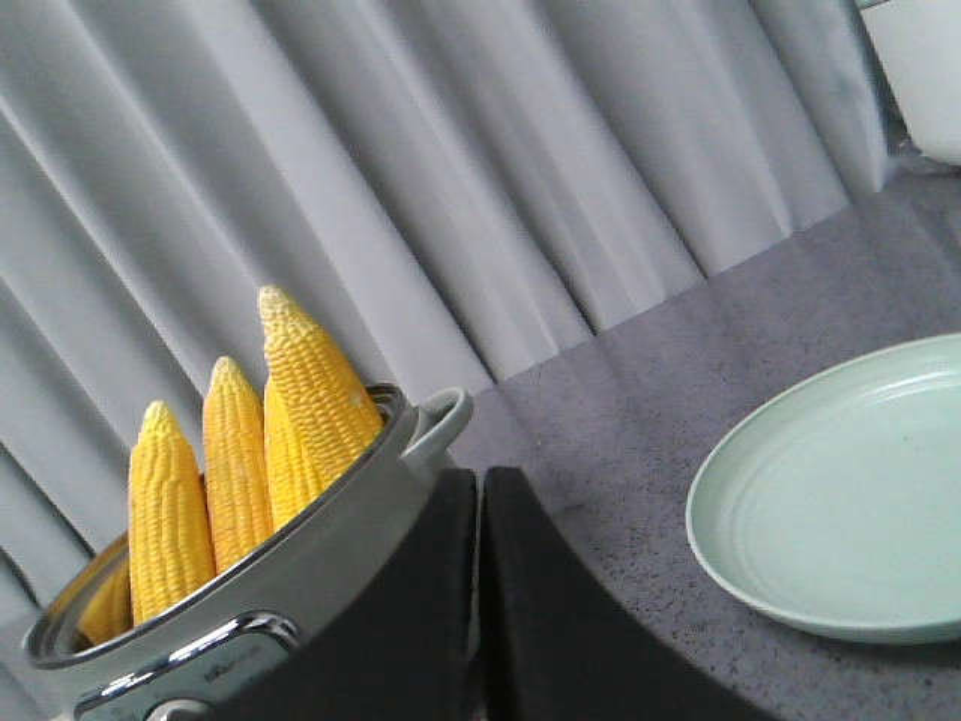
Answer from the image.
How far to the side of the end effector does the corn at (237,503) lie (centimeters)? 15 centimeters left.
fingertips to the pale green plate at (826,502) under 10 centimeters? No.
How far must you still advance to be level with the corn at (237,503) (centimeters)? Approximately 30 centimeters.
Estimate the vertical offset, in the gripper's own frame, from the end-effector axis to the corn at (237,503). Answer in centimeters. 20 centimeters down.
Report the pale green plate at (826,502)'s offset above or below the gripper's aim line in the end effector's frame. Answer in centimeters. 13 centimeters down.
